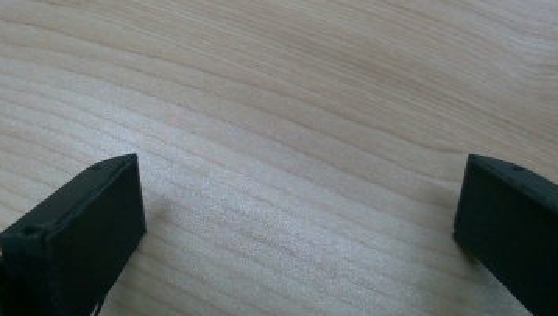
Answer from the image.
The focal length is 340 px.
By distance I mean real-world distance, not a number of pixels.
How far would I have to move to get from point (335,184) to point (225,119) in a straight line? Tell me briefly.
approx 43 mm
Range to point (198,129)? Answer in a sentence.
Its depth is about 112 mm.
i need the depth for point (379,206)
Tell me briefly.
Around 103 mm.
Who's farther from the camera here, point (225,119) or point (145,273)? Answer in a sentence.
It's point (225,119).
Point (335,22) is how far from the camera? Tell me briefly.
About 134 mm from the camera.
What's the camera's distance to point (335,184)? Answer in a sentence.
The depth is 105 mm.
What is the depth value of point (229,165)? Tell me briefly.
Looks like 107 mm.
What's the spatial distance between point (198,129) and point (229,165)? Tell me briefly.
Best guess: 17 mm.
